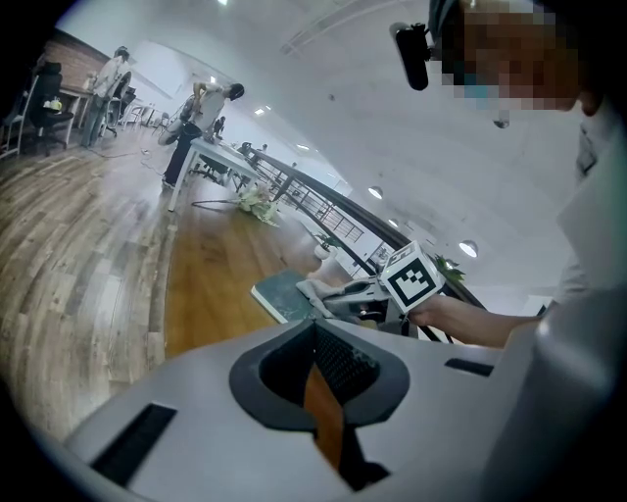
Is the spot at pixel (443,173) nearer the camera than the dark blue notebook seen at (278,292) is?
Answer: nope
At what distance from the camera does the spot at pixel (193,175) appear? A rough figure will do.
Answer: ~2.17 meters
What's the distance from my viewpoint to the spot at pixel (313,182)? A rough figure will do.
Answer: ~1.06 meters
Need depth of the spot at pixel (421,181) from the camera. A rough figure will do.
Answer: ~3.22 meters
